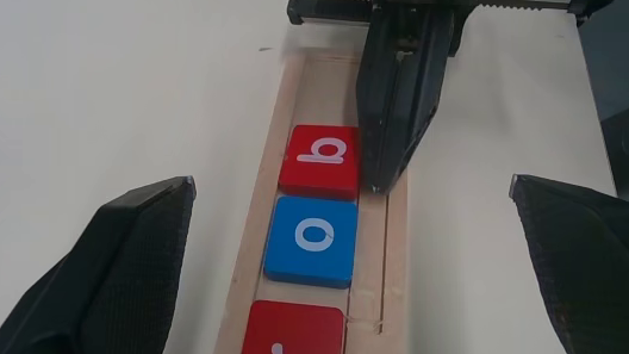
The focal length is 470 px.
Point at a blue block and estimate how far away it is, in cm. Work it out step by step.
Position in the image: (311, 236)
Edge pixels: (268, 236), (354, 246)
Apparent span = sqrt((354 - 268)**2 + (246 - 236)**2) = 87 px
True span ~ 3.0 cm
Distance from the camera = focal length * true span / apparent span = 470 * 3.0 / 87 = 16.2 cm
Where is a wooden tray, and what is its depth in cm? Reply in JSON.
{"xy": [317, 92], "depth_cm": 20.9}
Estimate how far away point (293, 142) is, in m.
0.18
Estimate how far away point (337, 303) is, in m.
0.15
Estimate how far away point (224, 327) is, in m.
0.15
